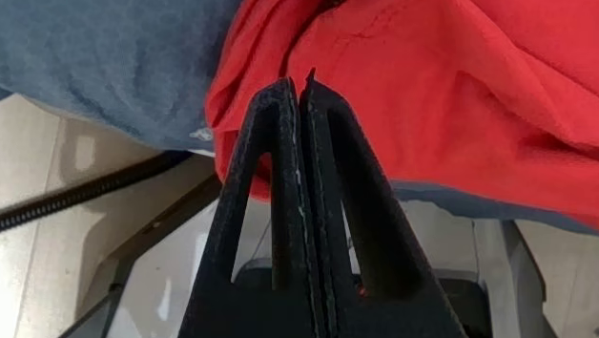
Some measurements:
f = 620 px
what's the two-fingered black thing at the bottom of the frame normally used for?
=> It's a gripper, used for grasping and holding objects.
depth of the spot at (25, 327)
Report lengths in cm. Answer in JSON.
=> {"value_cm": 76.5}
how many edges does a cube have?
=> A cube has 12 edges.
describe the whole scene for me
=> A black gripper points up from the bottom edge with its tips close together, in front of rumpled red fabric. Blue-grey fabric lies to the upper left and along the lower edge of the red. Below is a pale tiled floor with a dark ribbed hose or cable on the left and some white and dark structures.
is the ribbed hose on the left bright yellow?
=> No, it's black or very dark.
